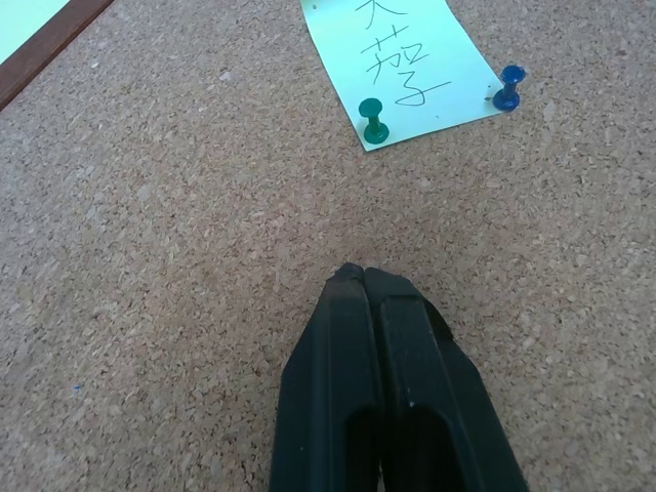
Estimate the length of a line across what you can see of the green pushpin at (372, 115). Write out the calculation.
Real size ≈ 1.4 cm
Opposite edges: (369, 99), (378, 143)
Size in the image = √((378 - 369)² + (143 - 99)²) = 45 px
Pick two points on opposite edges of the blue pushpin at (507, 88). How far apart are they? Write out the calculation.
Real size ≈ 1.3 cm
Opposite edges: (503, 111), (513, 66)
Size in the image = √((513 - 503)² + (111 - 66)²) = 46 px
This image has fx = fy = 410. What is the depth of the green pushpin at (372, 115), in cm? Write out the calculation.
Distance from the camera = focal length · real size / size in the image = 410 · 1.4 / 45 = 12.8 cm
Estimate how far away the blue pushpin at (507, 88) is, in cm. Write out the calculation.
Distance from the camera = focal length · real size / size in the image = 410 · 1.3 / 46 = 11.6 cm
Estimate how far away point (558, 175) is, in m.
0.113
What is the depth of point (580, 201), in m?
0.109
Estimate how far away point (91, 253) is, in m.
0.121
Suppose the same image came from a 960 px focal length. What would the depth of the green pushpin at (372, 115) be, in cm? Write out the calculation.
Distance from the camera = focal length · real size / size in the image = 960 · 1.4 / 45 = 29.9 cm
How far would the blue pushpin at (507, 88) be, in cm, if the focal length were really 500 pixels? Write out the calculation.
Distance from the camera = focal length · real size / size in the image = 500 · 1.3 / 46 = 14.1 cm
